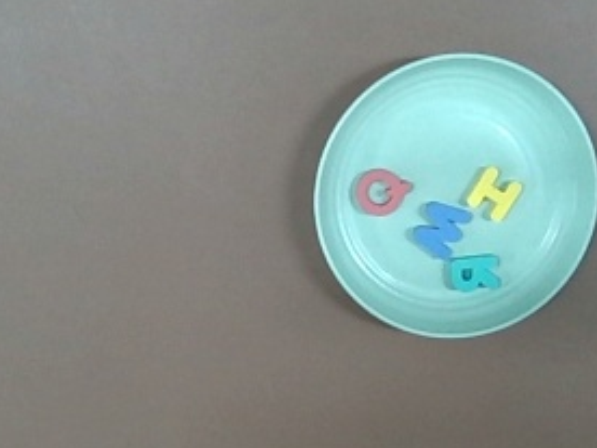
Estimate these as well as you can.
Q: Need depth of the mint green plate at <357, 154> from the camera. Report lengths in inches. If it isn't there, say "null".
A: 23 in
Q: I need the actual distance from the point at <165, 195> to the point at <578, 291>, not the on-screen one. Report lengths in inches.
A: 12 in
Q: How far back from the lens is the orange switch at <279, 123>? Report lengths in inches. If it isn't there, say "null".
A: null
